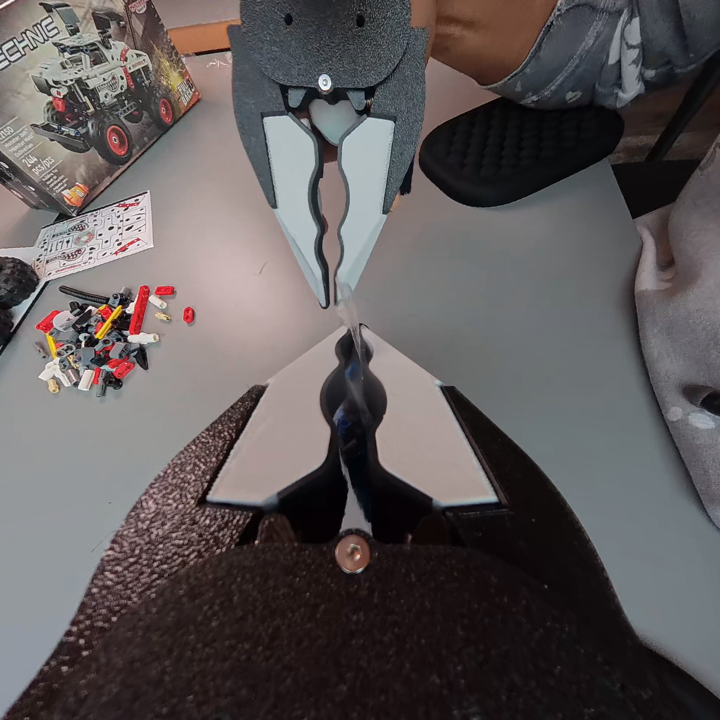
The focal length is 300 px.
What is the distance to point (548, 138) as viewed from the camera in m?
0.281

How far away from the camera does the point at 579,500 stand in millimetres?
173

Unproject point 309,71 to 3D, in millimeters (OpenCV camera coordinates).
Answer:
(-23, -130, 136)

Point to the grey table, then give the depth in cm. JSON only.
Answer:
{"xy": [486, 292], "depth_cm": 24.2}

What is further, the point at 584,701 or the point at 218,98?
the point at 218,98

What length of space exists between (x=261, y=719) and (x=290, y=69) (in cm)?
20.1

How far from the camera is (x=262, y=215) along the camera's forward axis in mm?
320

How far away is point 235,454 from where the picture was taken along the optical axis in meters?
0.074

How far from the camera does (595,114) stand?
291 millimetres

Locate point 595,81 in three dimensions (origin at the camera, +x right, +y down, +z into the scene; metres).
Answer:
(0.209, -0.247, 0.268)

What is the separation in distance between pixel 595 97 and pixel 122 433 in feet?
1.653

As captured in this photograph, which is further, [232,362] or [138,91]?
[138,91]

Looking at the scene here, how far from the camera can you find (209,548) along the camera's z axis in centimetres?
5.6

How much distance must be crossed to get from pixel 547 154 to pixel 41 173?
1.672 feet

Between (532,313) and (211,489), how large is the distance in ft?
0.785

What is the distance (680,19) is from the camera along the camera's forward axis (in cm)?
22.9

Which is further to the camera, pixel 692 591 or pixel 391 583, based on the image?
pixel 692 591

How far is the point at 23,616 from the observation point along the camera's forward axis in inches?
7.21

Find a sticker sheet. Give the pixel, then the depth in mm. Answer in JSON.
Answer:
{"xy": [97, 233], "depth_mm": 342}
